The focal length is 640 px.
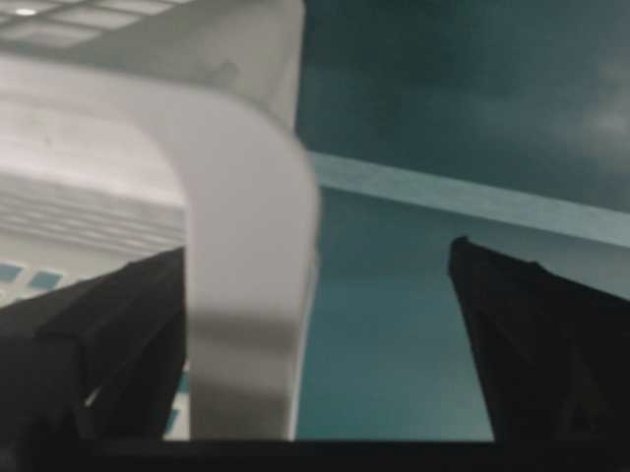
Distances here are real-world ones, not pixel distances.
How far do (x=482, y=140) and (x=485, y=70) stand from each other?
21 mm

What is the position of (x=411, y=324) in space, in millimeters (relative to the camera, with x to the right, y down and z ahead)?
(37, 29, 234)

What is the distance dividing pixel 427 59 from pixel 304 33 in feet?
0.118

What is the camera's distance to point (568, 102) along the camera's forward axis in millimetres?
180

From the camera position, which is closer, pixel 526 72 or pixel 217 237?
pixel 217 237

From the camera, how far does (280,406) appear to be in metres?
0.095

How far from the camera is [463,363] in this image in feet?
0.786

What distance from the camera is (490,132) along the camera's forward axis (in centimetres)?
18.9

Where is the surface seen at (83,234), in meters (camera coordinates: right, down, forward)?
(-0.081, -0.004, 0.226)

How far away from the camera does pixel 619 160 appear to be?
0.187m

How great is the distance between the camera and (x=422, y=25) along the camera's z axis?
6.94 inches

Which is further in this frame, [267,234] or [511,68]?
[511,68]

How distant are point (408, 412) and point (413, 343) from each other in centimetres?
3.8

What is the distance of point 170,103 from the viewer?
0.072 meters

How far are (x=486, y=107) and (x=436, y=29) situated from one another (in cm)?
2.7

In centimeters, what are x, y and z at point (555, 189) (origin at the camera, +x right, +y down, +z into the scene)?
(7.5, -1.7, 19.5)

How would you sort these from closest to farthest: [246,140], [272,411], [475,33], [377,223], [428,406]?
[246,140] → [272,411] → [475,33] → [377,223] → [428,406]

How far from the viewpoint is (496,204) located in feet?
0.659

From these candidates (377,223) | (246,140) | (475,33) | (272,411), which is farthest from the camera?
(377,223)

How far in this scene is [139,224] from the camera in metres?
0.221

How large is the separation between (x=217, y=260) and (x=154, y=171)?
0.135 metres

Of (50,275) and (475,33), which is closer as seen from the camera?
(475,33)
